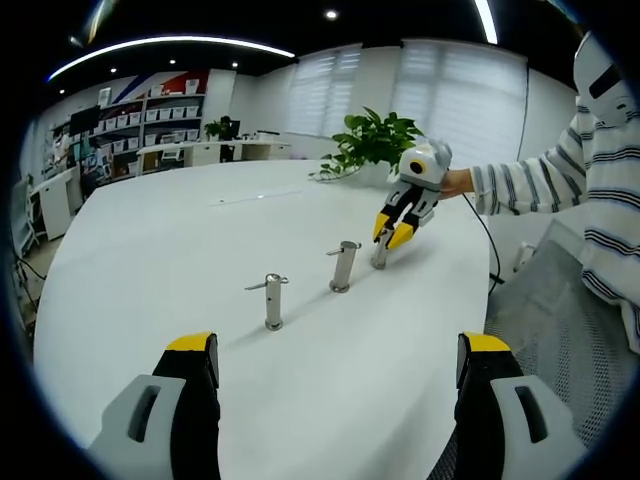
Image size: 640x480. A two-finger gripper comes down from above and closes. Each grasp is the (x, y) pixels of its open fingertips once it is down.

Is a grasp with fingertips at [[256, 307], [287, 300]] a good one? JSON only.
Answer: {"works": false, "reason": "finger_hits_object"}

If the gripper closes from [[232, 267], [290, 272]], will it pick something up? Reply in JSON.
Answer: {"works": false, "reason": "misses"}

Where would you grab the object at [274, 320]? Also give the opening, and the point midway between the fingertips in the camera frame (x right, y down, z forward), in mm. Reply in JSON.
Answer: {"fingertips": [[260, 295], [285, 311]], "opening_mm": 32, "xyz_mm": [-58, 55, 186]}

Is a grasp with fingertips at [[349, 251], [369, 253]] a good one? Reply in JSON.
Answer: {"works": false, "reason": "misses"}

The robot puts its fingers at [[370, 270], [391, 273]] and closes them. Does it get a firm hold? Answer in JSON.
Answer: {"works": false, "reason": "misses"}

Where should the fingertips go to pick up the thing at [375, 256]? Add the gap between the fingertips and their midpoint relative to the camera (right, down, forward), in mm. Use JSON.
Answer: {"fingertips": [[366, 257], [389, 267]], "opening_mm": 40, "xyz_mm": [69, 28, 336]}

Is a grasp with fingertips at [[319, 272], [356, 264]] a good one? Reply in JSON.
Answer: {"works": true}

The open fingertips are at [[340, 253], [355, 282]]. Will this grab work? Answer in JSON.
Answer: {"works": true}

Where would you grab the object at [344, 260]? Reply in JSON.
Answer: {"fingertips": [[311, 269], [360, 263]]}

